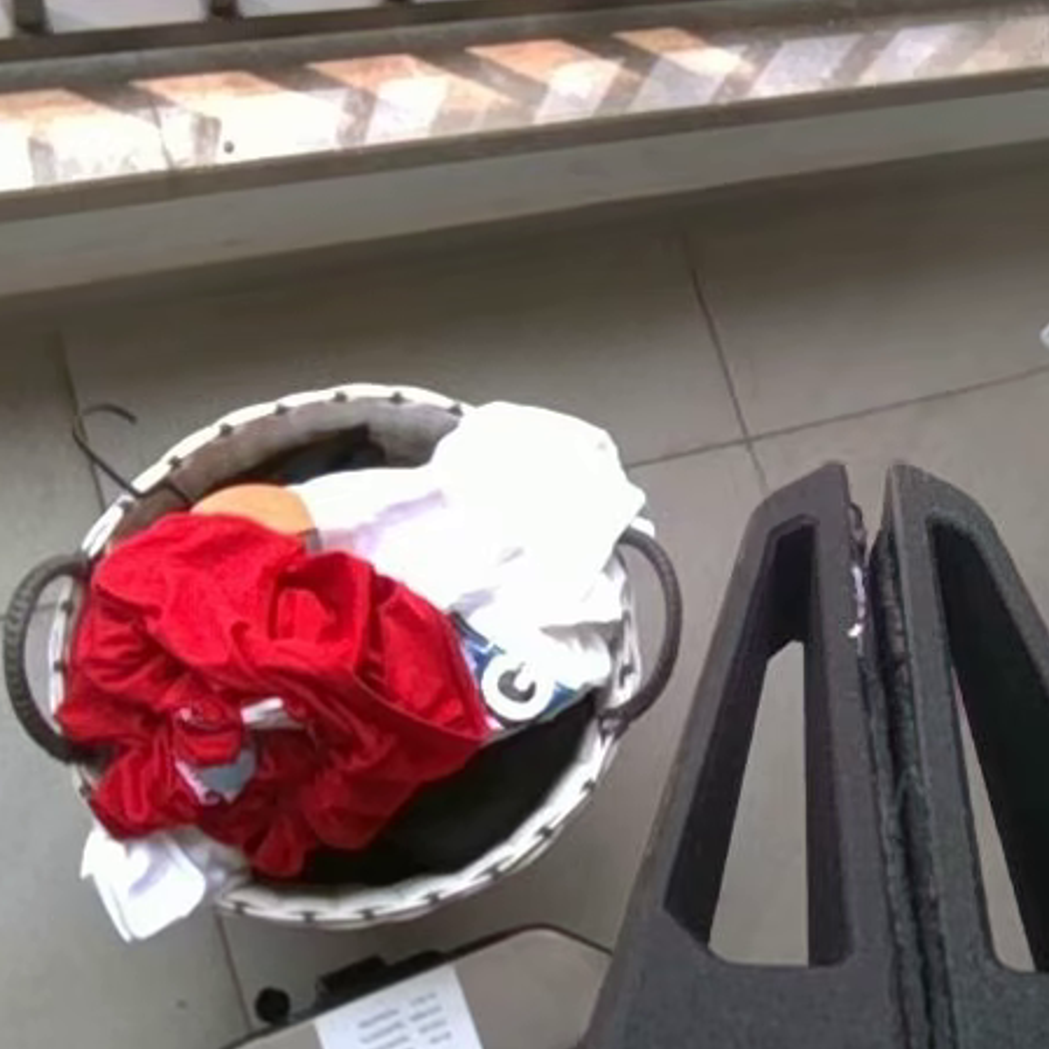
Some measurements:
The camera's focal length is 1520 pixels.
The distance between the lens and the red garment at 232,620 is 0.89 m.
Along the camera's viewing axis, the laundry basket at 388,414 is 1.09 m out.
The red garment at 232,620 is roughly 0.25 m across.
